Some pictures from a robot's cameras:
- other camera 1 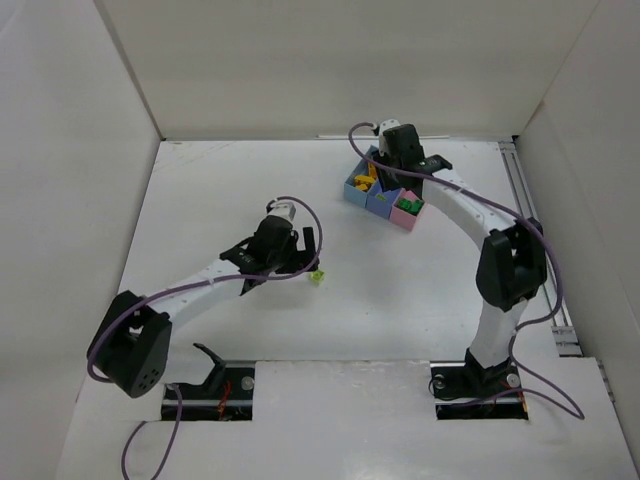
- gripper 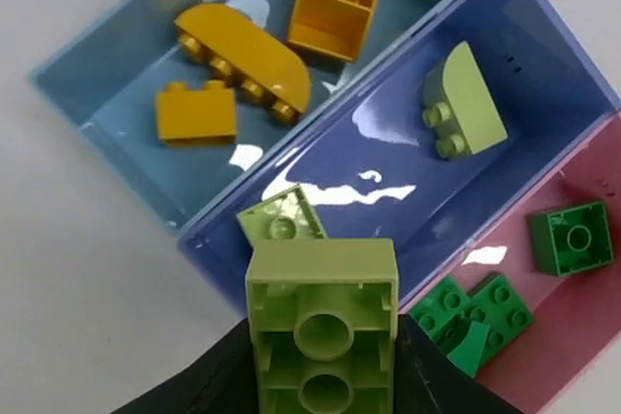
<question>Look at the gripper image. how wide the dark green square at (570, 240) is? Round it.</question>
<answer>4 centimeters</answer>
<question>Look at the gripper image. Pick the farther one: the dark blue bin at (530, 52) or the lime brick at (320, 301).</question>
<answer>The dark blue bin</answer>
